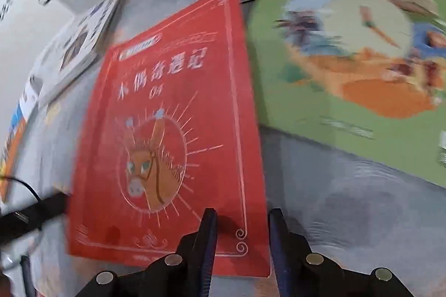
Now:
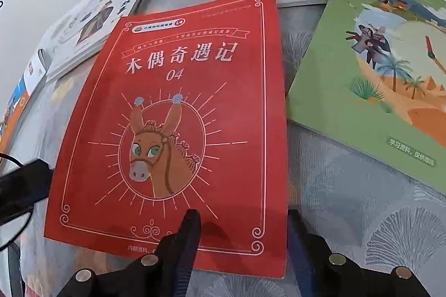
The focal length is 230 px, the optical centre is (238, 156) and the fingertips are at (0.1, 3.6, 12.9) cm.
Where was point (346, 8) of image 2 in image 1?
out of view
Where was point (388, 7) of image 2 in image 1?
out of view
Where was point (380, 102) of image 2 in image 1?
[309, 82]
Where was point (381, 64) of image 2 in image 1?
[309, 44]
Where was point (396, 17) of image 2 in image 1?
out of view
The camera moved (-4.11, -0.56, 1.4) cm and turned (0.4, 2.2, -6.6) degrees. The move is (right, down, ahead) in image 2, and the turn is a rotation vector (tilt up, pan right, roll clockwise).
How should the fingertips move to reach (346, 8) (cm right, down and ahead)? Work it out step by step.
Match in image 1: out of view, so can't triangulate
Depth by eye ≈ 12.6 cm
Right of the camera ≈ 7.7 cm
Down from the camera ≈ -10.6 cm
Offset = (right, down, depth) − fingertips = (7.7, -10.6, 12.6) − (0.1, 3.6, 12.9) = (7.6, -14.2, -0.3) cm
Is that point where the fingertips would close? no
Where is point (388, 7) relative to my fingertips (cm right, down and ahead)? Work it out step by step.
Match in image 1: out of view, so can't triangulate
Depth by eye ≈ 11.4 cm
Right of the camera ≈ 10.9 cm
Down from the camera ≈ -10.8 cm
Offset = (right, down, depth) − fingertips = (10.9, -10.8, 11.4) − (0.1, 3.6, 12.9) = (10.8, -14.4, -1.5) cm
Is that point where the fingertips would close? no
